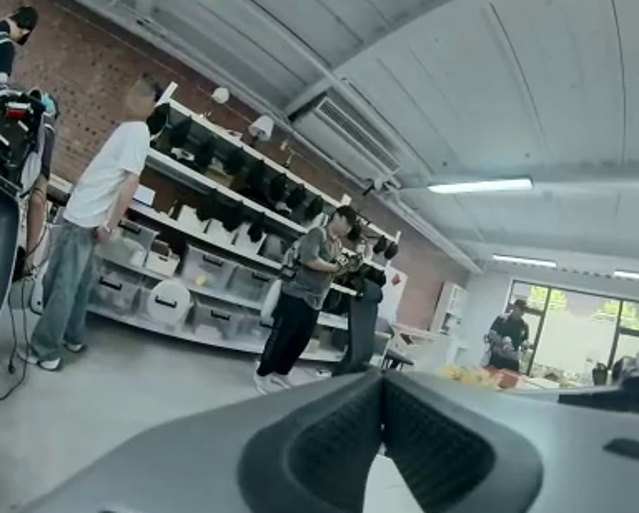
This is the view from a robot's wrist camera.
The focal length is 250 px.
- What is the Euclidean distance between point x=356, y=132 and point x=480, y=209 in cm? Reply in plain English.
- The distance of point x=356, y=132 from point x=480, y=209 is about 222 centimeters.
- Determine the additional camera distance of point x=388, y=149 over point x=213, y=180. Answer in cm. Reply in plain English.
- The difference in camera distance, point x=388, y=149 minus point x=213, y=180, is 69 centimeters.
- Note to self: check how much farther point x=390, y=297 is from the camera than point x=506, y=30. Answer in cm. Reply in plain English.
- The depth of point x=390, y=297 exceeds that of point x=506, y=30 by 233 centimeters.
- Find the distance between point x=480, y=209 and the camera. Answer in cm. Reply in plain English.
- From where the picture was taken, point x=480, y=209 is about 322 centimeters away.
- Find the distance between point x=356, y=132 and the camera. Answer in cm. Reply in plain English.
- Along the camera's viewing axis, point x=356, y=132 is 257 centimeters out.
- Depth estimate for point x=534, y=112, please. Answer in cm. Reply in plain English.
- Point x=534, y=112 appears at a camera distance of 137 centimeters.
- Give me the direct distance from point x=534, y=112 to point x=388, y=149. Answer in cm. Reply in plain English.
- The direct distance between point x=534, y=112 and point x=388, y=149 works out to 165 centimeters.
